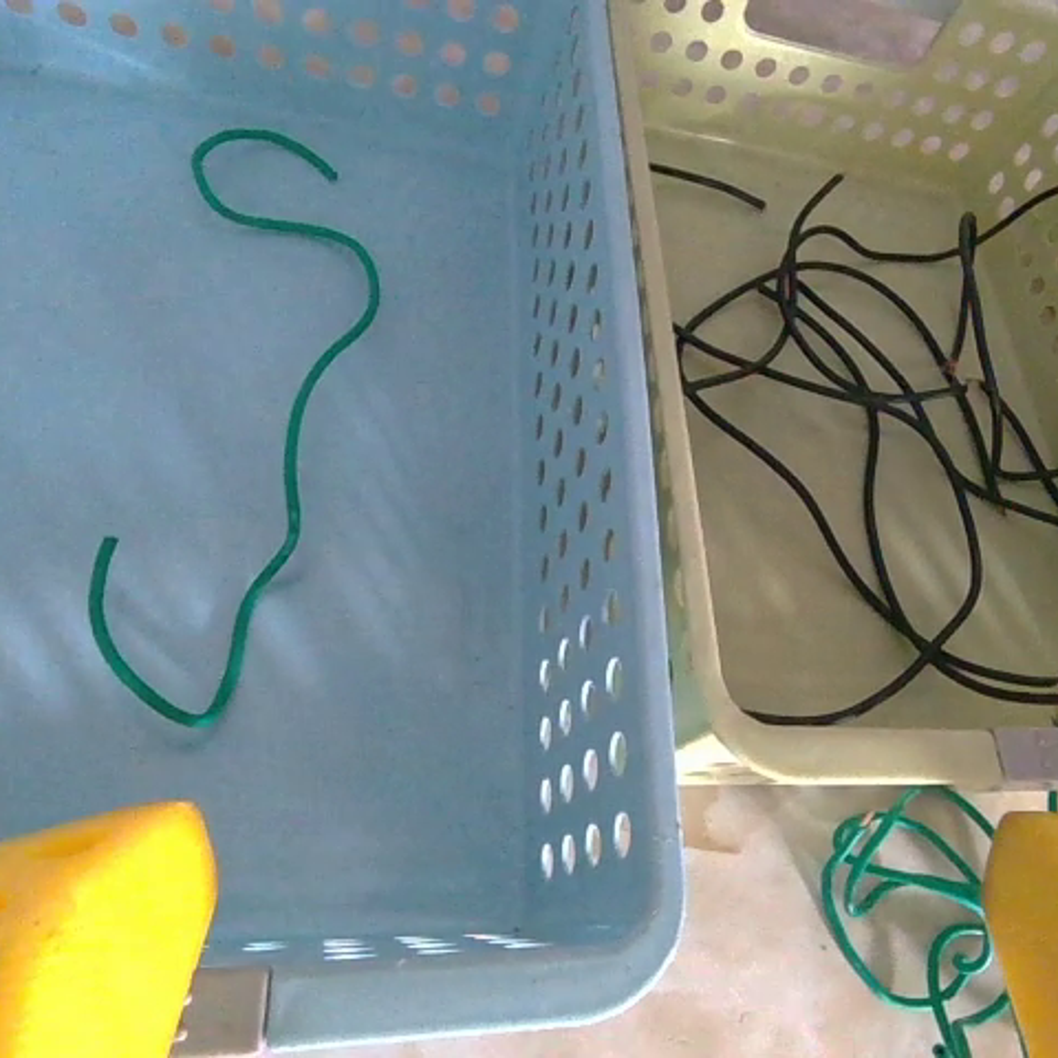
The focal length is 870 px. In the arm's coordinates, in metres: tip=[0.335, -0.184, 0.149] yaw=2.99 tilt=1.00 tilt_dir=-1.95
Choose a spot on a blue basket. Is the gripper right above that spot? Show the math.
Blue basket: at (627, 882)
Where the gripper would land: (414, 936)
Error right in the picture ≈ 0.027 m
Error up in the picture ≈ 0.005 m
Picture right, in the arm's axes = (cos(yaw), sin(yaw)) = (cos(2.99), sin(2.99)) = (-0.989, 0.151)
Picture up, in the arm's axes = (-sin(yaw), cos(yaw)) = (-0.151, -0.989)
Move = error right × picture right + error up × picture up = 0.027 × (-0.989, 0.151) + 0.005 × (-0.151, -0.989) = (-0.027, -0.001) m
Target = tip + move = (0.335, -0.184) + (-0.027, -0.001) = (0.308, -0.185) m
Distance to move = √((-0.027)² + (-0.001)²) = 0.027 m
Lined up (within 0.02 m)? 0.027 ≥ 0.02, so no
